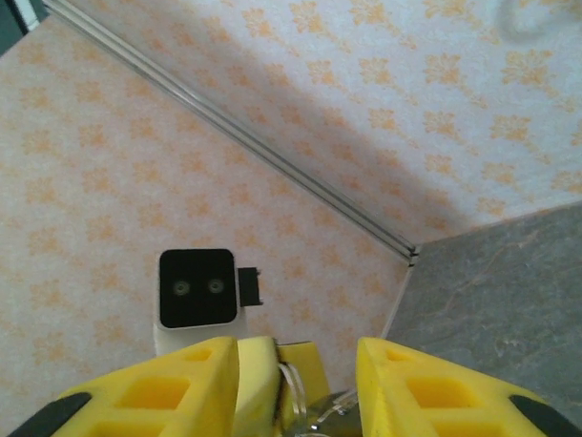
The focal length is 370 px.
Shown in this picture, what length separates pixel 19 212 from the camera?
0.674m

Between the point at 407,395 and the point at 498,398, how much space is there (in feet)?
0.049

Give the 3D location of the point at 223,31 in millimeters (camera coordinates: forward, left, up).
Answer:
(613, 112, 311)

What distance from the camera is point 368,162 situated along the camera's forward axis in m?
0.719

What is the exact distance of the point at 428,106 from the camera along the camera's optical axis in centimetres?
53.2

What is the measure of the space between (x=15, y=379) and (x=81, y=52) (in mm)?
625

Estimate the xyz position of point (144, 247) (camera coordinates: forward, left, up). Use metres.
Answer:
(0.730, 0.285, -0.056)

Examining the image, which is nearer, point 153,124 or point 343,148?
point 343,148

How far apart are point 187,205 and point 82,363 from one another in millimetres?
339

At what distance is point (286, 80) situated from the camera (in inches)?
25.11

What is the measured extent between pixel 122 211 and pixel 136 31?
1.168ft

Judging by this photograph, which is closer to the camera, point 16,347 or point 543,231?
point 543,231

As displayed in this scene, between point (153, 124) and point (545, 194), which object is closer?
point (545, 194)

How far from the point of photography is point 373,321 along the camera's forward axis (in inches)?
33.74

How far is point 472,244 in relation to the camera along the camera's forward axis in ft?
2.243

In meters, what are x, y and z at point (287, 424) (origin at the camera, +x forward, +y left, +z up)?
(0.111, 0.001, -0.061)

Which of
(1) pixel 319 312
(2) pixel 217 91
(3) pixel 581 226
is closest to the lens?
(3) pixel 581 226

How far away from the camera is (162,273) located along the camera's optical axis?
7.49 inches

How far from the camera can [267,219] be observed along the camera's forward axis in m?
0.825

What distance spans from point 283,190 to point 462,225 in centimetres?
38.4

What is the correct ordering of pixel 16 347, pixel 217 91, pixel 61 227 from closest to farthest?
pixel 16 347
pixel 61 227
pixel 217 91

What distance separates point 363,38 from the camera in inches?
19.42

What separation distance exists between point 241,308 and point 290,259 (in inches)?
24.56
